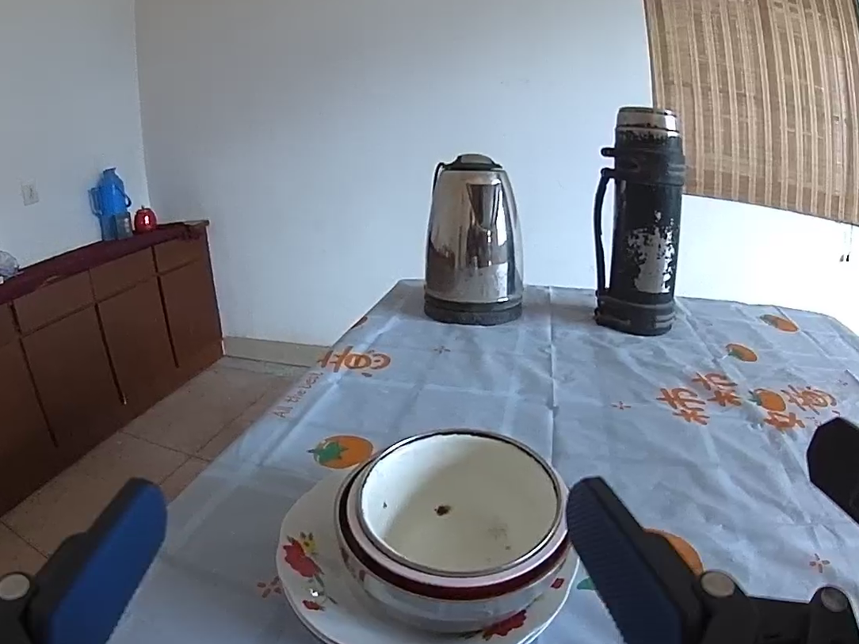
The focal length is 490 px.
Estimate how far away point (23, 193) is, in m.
1.782
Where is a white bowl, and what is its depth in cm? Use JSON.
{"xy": [461, 516], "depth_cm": 28.2}
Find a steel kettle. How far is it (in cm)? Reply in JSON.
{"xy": [473, 242], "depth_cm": 68.4}
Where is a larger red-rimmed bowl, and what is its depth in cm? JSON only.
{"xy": [441, 583], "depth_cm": 19.3}
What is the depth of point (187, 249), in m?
2.327
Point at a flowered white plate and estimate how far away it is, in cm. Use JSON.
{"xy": [309, 575], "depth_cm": 25.3}
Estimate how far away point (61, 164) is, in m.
1.951
